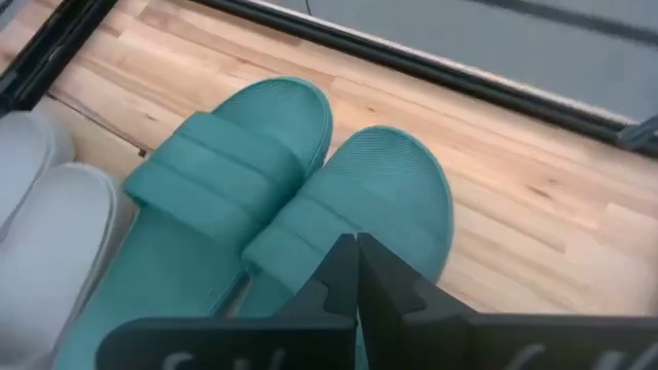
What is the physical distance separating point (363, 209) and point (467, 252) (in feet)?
0.723

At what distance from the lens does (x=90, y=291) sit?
0.772ft

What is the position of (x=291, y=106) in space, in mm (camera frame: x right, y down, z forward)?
(-26, -59, 243)

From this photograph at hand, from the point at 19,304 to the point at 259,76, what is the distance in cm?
36.3

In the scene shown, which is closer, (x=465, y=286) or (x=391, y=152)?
(x=391, y=152)

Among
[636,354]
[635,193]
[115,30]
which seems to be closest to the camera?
[636,354]

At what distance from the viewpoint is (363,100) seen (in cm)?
43.7

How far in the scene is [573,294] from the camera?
1.089ft

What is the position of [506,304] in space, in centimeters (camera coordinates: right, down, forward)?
(18.4, 12.1, 33.9)

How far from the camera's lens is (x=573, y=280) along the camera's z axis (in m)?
0.336

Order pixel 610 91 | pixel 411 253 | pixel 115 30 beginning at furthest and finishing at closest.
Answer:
pixel 115 30 → pixel 610 91 → pixel 411 253

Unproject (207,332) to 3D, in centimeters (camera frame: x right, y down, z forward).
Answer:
(-1.3, 1.5, 3.5)

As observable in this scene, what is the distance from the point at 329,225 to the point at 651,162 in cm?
39.0

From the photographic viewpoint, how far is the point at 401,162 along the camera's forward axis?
0.212 m

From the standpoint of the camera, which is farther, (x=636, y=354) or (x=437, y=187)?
(x=437, y=187)

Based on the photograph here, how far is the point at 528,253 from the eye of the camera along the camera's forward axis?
0.350 meters

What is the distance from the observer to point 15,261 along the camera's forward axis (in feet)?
0.819

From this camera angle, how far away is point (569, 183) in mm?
363

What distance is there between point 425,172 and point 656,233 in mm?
306

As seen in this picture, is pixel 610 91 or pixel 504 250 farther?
pixel 610 91

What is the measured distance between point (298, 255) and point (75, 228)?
187mm

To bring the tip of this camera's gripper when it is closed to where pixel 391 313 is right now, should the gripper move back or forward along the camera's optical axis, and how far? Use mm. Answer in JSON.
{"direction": "back", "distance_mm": 43}

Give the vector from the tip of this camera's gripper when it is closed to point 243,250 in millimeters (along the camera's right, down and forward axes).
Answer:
(-58, 17, 81)

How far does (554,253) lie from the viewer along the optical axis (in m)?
0.346

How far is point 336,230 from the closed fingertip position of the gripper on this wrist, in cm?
7.4

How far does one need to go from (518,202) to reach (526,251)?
0.173ft

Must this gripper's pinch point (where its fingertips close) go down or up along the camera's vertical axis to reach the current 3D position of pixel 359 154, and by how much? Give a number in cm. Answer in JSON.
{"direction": "up", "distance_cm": 4.0}
